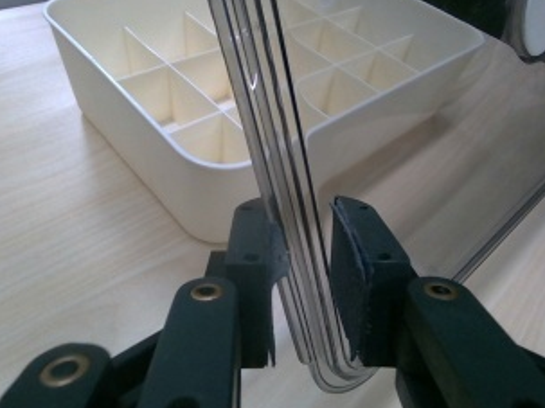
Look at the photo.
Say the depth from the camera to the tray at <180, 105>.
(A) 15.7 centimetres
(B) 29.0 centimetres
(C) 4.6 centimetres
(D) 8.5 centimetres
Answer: B
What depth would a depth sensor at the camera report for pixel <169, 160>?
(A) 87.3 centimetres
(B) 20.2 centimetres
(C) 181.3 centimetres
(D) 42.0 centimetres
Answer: B
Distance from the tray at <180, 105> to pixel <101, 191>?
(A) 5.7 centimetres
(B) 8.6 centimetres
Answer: B
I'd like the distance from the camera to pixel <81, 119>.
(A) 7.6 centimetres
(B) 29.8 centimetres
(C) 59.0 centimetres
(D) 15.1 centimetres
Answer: B
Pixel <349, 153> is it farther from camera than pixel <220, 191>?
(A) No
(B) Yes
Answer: B
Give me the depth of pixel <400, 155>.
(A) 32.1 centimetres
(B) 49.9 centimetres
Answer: A
